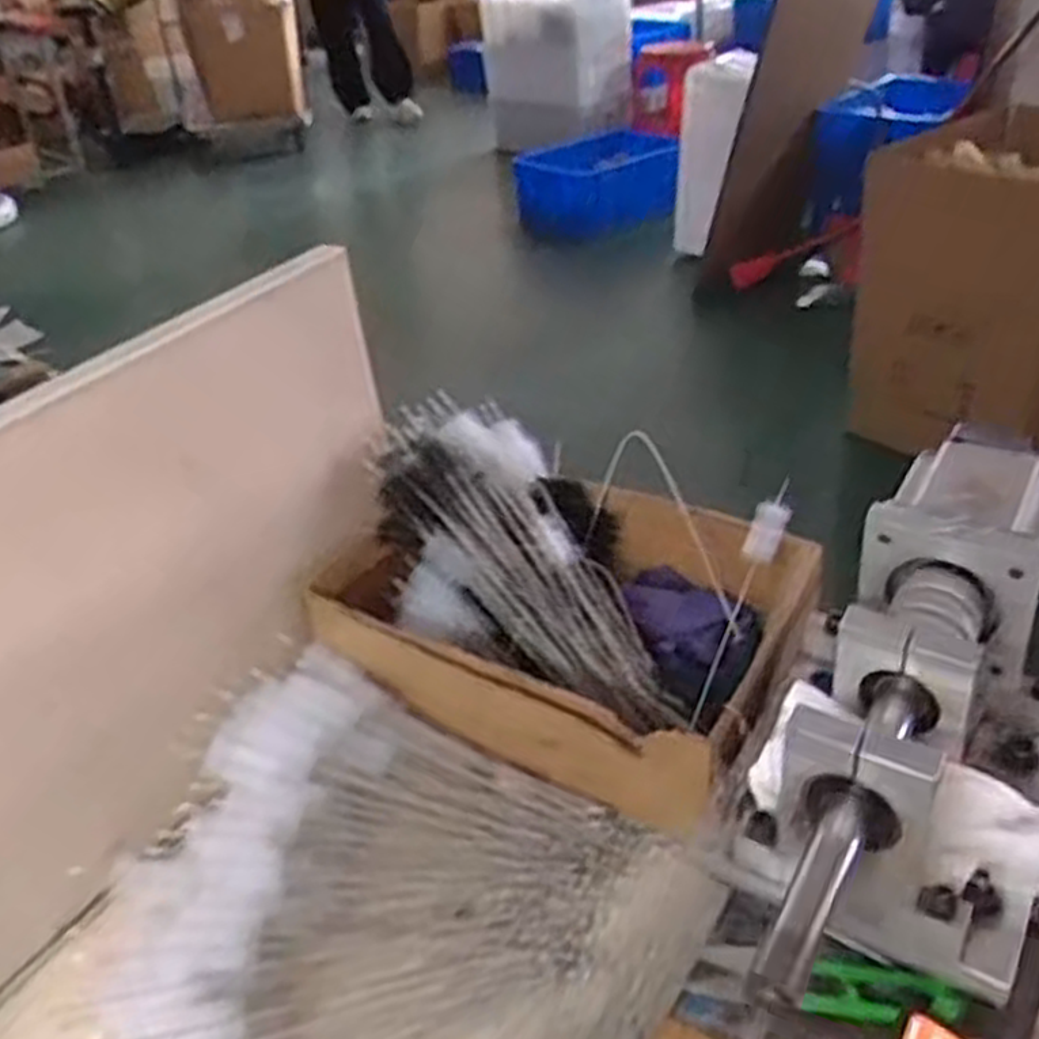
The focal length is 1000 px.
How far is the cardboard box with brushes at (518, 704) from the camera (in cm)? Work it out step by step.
Edges: (336, 558), (771, 727)
Physical span ≈ 29.1 cm
Span in the image = √((771 − 336)² + (727 − 558)²) = 467 px
Distance = focal length × physical span ÷ span in the image = 1000 × 29.1 ÷ 467 = 62.3 cm
